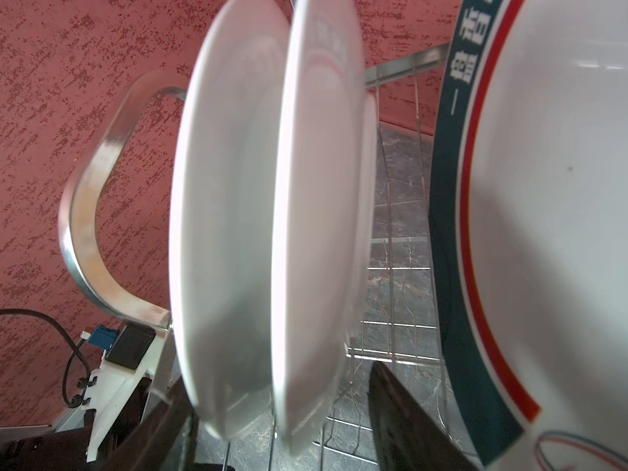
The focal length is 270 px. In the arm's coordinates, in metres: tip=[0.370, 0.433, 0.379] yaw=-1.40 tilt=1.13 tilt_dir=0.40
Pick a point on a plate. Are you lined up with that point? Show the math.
Plate: at (546, 195)
Spot straight below the gripper: (278, 380)
Gap right in the image ≈ 0.107 m
Gap up in the image ≈ 0.054 m
Image right, in the arm's axes = (cos(yaw), sin(yaw)) = (cos(-1.40), sin(-1.40)) = (0.170, -0.985)
Image up, in the arm's axes = (-sin(yaw), cos(yaw)) = (0.985, 0.170)
Move = gap right × image right + gap up × image up = 0.107 × (0.170, -0.985) + 0.054 × (0.985, 0.170) = (0.071, -0.096) m
New position = tip + move = (0.370, 0.433) + (0.071, -0.096) = (0.441, 0.337) m
Length of the move = √(0.071² + (-0.096)²) = 0.119 m
Lined up (within 0.02 m)? 0.119 ≥ 0.02, so no
